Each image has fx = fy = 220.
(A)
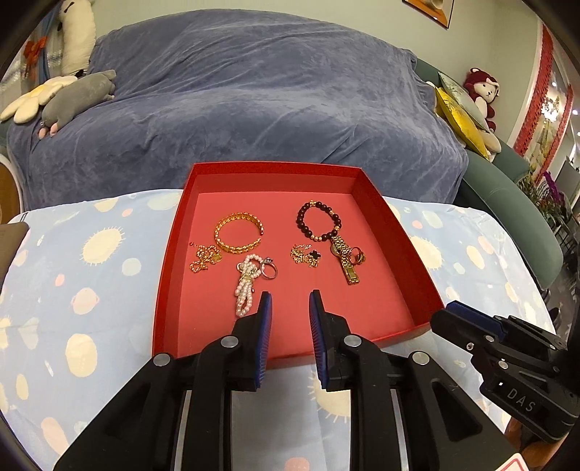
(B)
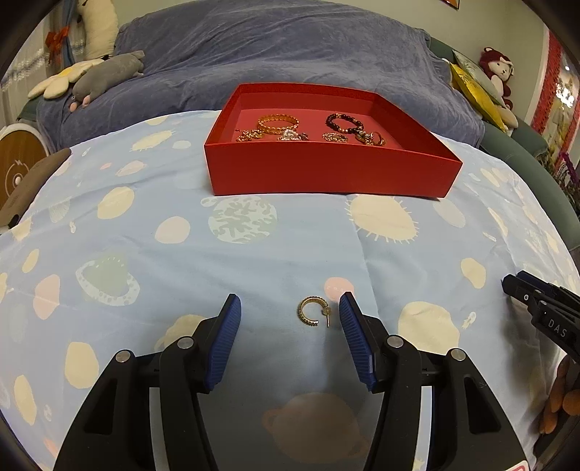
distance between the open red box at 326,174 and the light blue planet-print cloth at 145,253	6.1 in
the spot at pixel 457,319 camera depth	4.9 in
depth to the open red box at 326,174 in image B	7.0 in
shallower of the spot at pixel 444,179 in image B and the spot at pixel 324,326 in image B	The spot at pixel 324,326 in image B
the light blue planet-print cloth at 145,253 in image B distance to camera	5.5 in
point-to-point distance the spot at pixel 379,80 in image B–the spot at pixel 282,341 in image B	41.2 in
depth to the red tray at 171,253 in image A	7.1 in
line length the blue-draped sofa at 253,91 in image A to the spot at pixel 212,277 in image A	33.0 in
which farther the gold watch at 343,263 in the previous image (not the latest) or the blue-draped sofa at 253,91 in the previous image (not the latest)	The blue-draped sofa
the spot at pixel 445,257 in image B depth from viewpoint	6.4 in
